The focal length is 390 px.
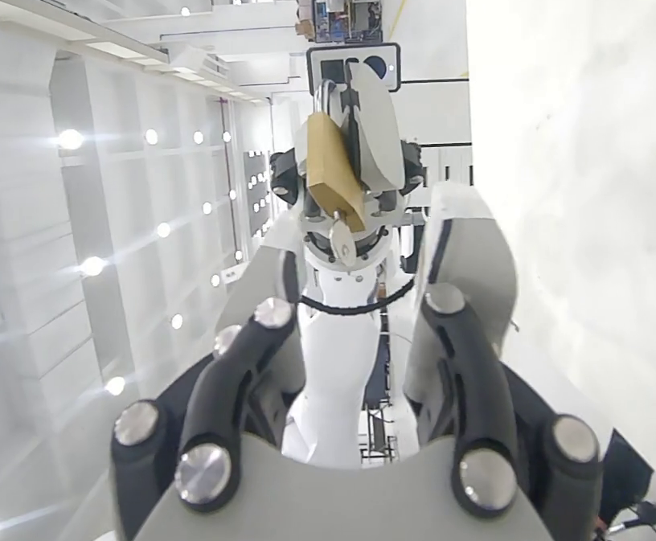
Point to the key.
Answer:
[342, 239]

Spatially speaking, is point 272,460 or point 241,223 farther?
point 241,223

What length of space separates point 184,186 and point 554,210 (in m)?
5.53

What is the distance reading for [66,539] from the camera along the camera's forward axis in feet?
11.39

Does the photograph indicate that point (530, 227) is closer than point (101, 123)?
Yes

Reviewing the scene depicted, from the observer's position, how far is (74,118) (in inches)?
139.16

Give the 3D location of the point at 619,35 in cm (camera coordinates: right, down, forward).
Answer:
(20.0, -15.8, 23.1)

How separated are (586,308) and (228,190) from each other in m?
6.46

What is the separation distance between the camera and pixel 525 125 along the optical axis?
381 millimetres

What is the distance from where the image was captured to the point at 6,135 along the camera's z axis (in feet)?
9.12

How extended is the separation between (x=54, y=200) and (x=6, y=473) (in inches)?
84.61

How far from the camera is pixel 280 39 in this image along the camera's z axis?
478.9 centimetres

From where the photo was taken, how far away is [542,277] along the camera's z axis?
39.6 centimetres

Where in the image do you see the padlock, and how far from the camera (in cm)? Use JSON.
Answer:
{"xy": [331, 169], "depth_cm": 14.3}

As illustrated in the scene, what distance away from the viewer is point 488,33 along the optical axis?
442mm

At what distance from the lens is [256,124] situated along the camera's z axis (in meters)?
6.40

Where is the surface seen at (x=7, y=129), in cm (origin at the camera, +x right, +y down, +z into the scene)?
(-248.9, -107.0, 278.7)

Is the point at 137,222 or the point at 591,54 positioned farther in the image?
the point at 137,222

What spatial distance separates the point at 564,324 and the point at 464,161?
2.15m
